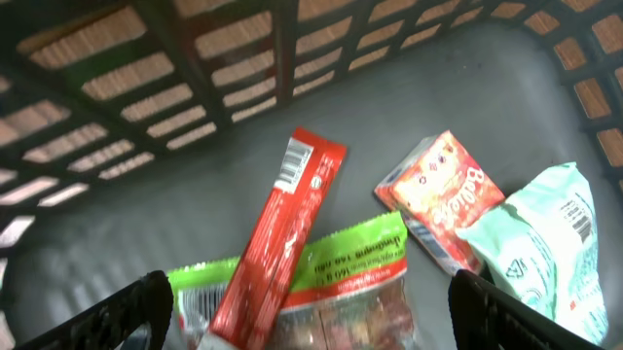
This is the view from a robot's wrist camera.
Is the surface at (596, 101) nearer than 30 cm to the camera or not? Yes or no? Yes.
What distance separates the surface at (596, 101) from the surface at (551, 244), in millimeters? 112
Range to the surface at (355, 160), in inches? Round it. 8
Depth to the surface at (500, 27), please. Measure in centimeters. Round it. 21
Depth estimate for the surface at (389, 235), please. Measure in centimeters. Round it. 18
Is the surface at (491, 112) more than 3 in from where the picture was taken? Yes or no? Yes.
